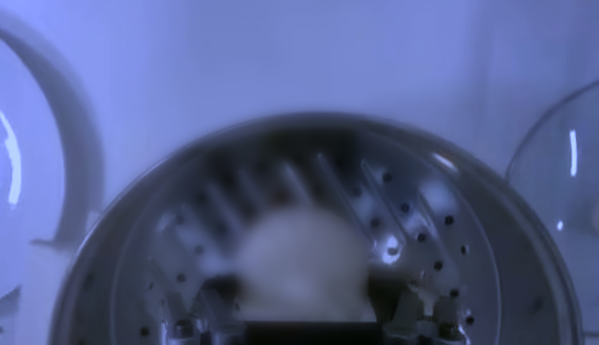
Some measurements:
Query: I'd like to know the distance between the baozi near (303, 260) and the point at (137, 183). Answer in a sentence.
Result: From the baozi near (303, 260) to the point at (137, 183) it is 9.9 cm.
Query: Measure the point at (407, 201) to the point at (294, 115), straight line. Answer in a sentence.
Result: Between the point at (407, 201) and the point at (294, 115), the distance is 11.9 cm.
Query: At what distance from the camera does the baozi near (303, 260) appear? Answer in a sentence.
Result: Measured from the camera, the baozi near (303, 260) is 22.6 cm away.
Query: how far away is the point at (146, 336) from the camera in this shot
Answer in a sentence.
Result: From where the picture was taken, the point at (146, 336) is about 28.1 cm away.
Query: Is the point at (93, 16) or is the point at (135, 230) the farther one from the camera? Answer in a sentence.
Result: In terms of distance to the camera, between the point at (93, 16) and the point at (135, 230) the larger belongs to the point at (93, 16).
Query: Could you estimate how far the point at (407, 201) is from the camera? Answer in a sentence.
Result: The point at (407, 201) lies at roughly 28.0 cm from the camera.
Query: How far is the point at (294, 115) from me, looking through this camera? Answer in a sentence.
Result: From where the picture was taken, the point at (294, 115) is about 20.5 cm away.
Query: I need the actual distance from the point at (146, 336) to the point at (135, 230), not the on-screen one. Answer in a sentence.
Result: The direct distance between the point at (146, 336) and the point at (135, 230) works out to 8.2 cm.
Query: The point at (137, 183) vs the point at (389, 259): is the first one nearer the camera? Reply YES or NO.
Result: YES.
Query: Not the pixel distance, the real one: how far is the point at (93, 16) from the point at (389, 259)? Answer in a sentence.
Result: As the crow flies, the point at (93, 16) to the point at (389, 259) is 35.9 cm.
